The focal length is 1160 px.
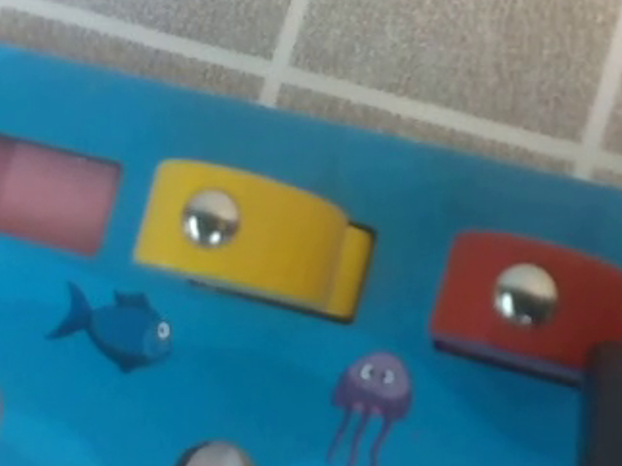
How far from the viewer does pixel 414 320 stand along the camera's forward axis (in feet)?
0.515

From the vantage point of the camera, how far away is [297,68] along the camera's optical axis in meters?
0.173

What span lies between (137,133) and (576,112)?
0.063 m

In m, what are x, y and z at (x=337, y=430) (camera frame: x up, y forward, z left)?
(-0.027, 0.157, -0.004)

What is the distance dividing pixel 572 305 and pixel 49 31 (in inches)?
3.87

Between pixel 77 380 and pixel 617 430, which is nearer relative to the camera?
pixel 617 430

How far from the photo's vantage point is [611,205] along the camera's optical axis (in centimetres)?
15.3

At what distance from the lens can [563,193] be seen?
6.10 inches

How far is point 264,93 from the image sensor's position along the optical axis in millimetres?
174

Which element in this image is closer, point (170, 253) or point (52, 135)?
point (170, 253)

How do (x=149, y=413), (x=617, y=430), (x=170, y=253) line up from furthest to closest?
(x=149, y=413), (x=170, y=253), (x=617, y=430)

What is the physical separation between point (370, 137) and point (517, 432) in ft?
0.148

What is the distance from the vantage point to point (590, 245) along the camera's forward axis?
15.3 cm

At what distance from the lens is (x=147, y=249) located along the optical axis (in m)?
0.134

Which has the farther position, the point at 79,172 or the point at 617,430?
the point at 79,172

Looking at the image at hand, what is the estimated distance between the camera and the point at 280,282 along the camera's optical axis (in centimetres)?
13.5

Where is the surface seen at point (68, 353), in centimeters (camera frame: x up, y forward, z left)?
(-1.7, 16.8, 3.4)

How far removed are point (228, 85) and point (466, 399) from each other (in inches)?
2.35

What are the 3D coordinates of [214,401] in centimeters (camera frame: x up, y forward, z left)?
(-2.3, 16.2, 1.3)

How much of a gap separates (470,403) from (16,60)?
85mm

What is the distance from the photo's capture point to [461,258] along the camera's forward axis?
0.130m

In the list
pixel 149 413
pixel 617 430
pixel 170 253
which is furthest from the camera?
pixel 149 413
